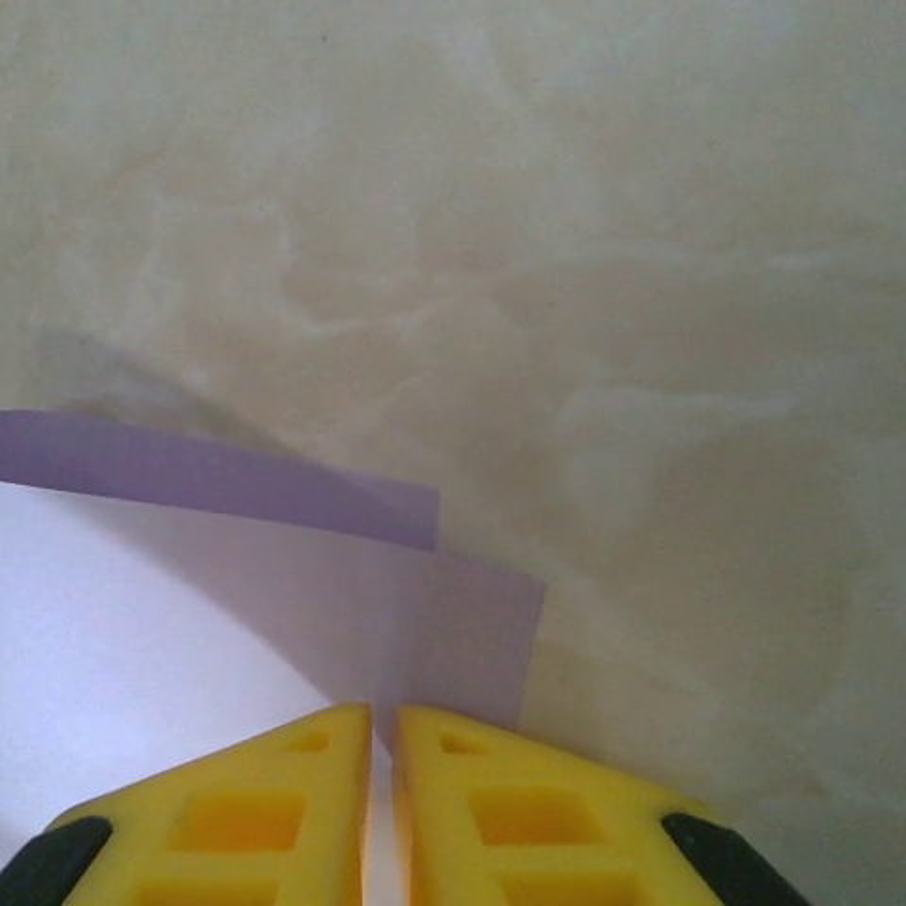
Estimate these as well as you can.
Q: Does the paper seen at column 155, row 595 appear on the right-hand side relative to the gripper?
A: No.
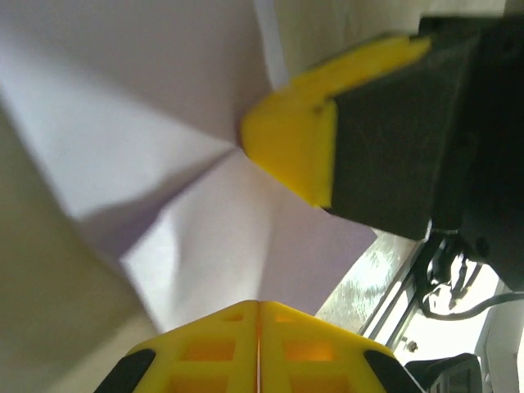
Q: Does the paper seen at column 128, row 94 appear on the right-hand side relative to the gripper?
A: No.
